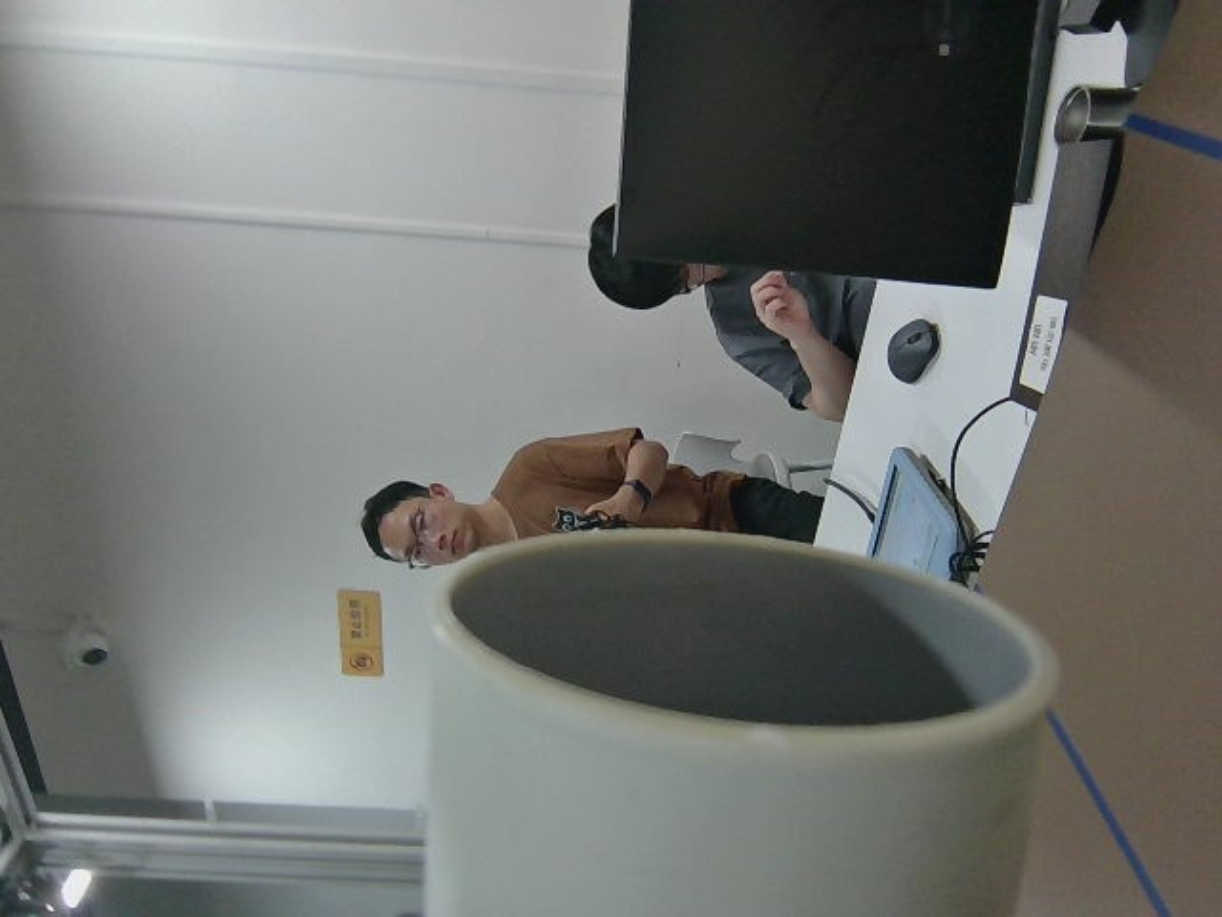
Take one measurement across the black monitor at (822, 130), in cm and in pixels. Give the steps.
Physical size ≈ 31.7 cm
Endpoints: (625, 117), (1020, 144)
Apparent size = sqrt((1020 - 625)^2 + (144 - 117)^2) = 396 px
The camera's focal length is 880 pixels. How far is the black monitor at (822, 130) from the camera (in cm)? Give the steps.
Depth = focal length * physical size / apparent size = 880 * 31.7 / 396 = 70.4 cm
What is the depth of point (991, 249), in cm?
71.7
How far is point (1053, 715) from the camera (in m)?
0.662
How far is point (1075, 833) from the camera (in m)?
0.624
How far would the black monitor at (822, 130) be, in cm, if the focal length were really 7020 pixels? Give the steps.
Depth = focal length * physical size / apparent size = 7020 * 31.7 / 396 = 562.0 cm
